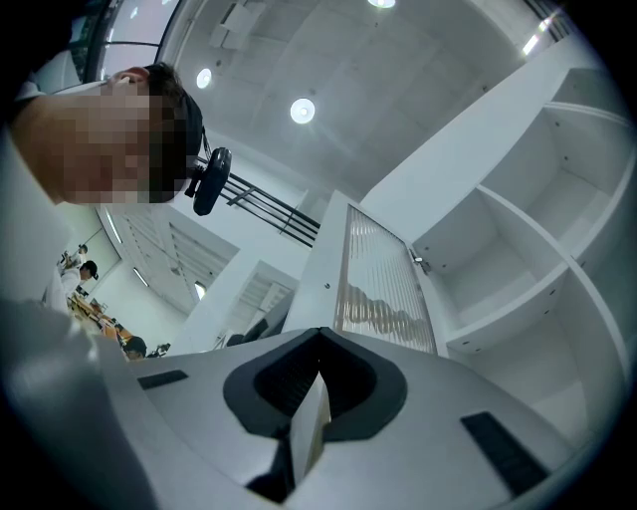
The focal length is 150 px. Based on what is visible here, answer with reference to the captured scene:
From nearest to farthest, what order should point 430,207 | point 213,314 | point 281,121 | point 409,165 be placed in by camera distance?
point 430,207 → point 213,314 → point 409,165 → point 281,121

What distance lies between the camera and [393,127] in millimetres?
2979

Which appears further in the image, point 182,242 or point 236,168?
point 236,168

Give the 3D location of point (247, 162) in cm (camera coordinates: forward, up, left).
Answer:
(311.6, 223.2, 173.5)

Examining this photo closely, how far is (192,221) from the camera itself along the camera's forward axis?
4.030 ft

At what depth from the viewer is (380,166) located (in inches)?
146.40

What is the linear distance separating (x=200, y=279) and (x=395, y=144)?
5544 millimetres

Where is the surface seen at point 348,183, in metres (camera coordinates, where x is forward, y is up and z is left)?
(4.145, 2.095, -0.878)

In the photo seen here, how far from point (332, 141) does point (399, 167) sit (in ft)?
9.53

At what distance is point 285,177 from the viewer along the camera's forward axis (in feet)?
10.77

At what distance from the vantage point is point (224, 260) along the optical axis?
193.1cm

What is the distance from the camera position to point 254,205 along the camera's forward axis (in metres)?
2.05

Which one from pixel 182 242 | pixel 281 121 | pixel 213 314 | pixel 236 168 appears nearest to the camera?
pixel 213 314

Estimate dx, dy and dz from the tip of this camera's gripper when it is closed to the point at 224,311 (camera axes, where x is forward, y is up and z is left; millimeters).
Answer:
(845, -356, 679)

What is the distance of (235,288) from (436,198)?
1.53 m

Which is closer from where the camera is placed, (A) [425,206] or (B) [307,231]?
(A) [425,206]

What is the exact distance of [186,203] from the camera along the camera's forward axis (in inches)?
49.76

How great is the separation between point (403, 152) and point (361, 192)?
65.07 inches

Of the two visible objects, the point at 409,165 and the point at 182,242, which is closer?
the point at 409,165

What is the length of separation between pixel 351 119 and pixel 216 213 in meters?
3.91

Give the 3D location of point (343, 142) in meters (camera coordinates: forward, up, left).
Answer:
(3.436, 2.976, -0.660)

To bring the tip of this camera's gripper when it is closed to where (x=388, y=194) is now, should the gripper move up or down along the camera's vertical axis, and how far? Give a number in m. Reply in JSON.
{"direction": "up", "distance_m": 0.663}

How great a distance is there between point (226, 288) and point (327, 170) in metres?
4.07

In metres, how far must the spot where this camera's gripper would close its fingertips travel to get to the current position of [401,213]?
1.17

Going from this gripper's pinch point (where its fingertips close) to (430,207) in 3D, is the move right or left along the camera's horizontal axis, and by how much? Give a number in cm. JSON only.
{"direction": "right", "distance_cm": 67.6}

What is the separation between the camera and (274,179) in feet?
10.61

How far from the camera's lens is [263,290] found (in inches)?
82.72
